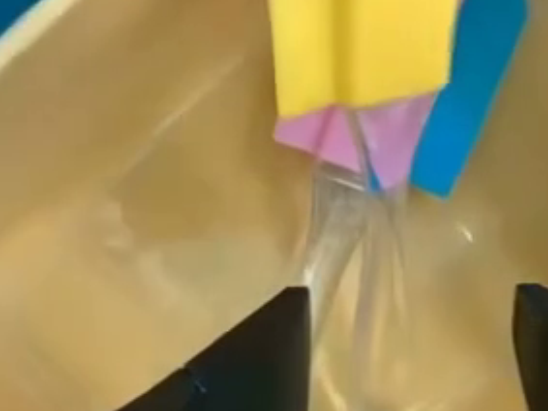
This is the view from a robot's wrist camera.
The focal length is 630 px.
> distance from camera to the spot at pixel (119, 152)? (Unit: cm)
16.3
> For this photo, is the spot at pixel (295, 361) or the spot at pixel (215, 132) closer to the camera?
spot at pixel (295, 361)
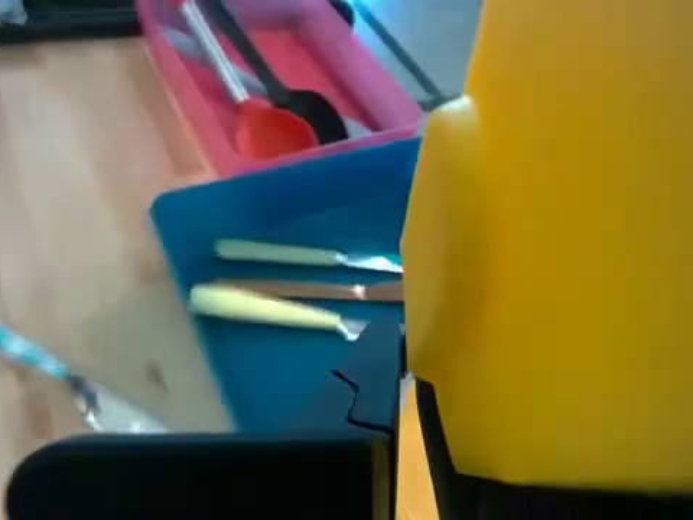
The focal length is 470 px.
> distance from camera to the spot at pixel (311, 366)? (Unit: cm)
34.2
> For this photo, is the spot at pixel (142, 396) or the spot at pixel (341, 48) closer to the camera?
spot at pixel (142, 396)
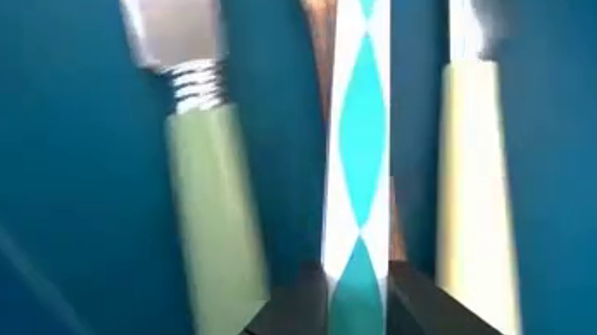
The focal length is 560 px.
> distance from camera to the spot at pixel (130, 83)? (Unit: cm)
11.5
